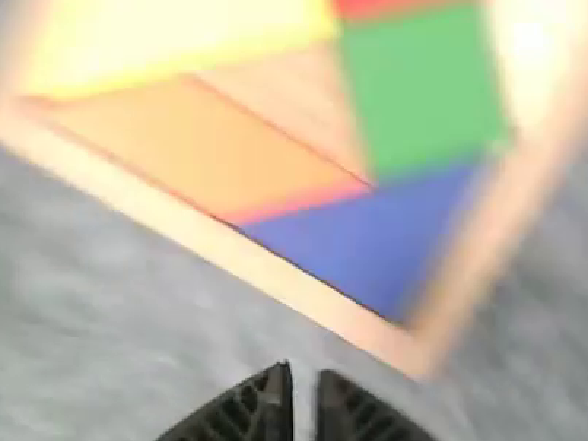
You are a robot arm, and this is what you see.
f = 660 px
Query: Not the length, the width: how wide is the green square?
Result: That'd be about 0.034 metres.
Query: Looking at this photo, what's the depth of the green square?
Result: Somewhere near 0.157 metres.
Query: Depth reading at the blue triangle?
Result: It's about 0.167 metres away.
